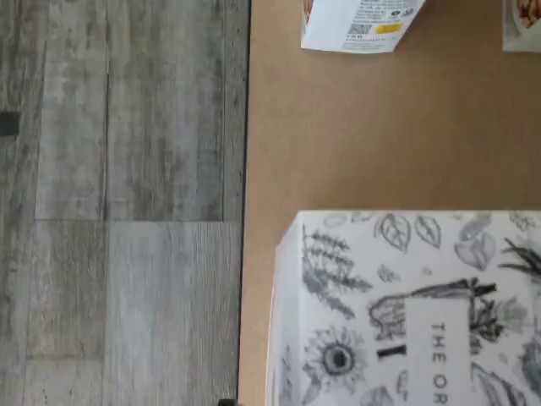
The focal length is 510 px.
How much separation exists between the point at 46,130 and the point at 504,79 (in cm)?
31.9

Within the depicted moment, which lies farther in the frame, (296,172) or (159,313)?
(159,313)

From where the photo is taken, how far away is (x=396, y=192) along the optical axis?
0.311 metres

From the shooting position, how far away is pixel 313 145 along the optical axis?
31.2cm

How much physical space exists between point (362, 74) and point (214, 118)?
0.404 feet

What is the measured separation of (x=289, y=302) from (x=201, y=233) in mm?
239

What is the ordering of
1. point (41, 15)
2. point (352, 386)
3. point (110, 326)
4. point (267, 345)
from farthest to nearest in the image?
1. point (41, 15)
2. point (110, 326)
3. point (267, 345)
4. point (352, 386)

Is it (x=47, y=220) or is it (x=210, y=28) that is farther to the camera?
(x=210, y=28)

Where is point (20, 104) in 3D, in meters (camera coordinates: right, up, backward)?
(-0.190, 0.080, -0.380)

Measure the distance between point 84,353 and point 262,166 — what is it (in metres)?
0.187

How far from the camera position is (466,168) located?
1.034 feet

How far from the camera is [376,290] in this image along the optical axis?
4.73 inches

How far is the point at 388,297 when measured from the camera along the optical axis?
0.120 m

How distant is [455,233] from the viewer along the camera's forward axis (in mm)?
123

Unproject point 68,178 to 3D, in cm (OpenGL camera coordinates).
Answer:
(-15.3, 2.5, -37.5)

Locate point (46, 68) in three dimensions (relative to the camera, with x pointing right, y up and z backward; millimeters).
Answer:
(-174, 107, -385)

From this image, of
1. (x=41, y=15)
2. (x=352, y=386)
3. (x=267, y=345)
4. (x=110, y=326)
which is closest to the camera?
(x=352, y=386)

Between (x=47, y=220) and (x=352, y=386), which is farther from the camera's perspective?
(x=47, y=220)

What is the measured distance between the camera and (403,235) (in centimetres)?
12.2

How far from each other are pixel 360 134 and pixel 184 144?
14.0 cm

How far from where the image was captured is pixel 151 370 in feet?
1.190

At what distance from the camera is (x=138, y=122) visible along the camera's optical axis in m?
0.384

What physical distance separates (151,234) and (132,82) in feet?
0.382
